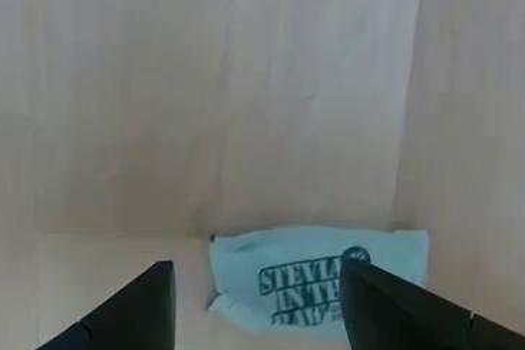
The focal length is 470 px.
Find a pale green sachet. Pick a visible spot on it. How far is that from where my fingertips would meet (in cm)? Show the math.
Where the fingertips would meet: at (255, 274), depth ≈ 11.0 cm
Pale green sachet: at (320, 286), depth ≈ 11.7 cm
Forward = object depth - fingertip depth = 11.7 - 11.0 = 0.7 cm
Right of the fingertips ≈ 1.7 cm
Down from the fingertips ≈ 0.4 cm
Distance = √(forward² + right² + down²) = √(0.7² + 1.7² + 0.4²) = 1.9 cm
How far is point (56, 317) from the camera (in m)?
0.115
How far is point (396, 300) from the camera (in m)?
0.081
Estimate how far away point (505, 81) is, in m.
0.112
